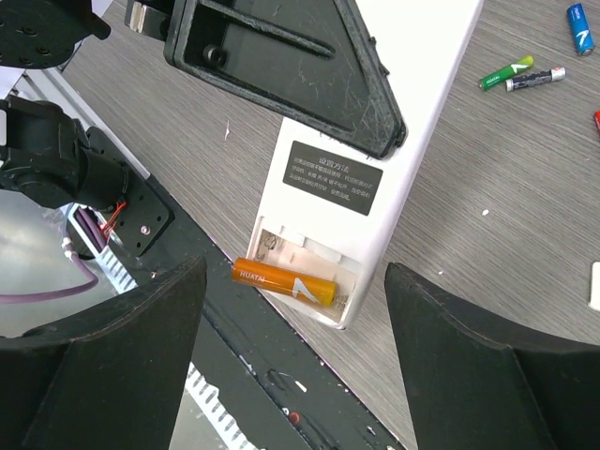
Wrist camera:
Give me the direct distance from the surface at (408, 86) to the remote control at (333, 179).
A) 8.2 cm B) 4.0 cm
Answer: B
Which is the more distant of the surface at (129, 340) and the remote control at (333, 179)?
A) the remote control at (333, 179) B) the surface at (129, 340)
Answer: A
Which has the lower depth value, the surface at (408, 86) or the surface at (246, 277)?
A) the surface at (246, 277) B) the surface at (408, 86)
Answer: B
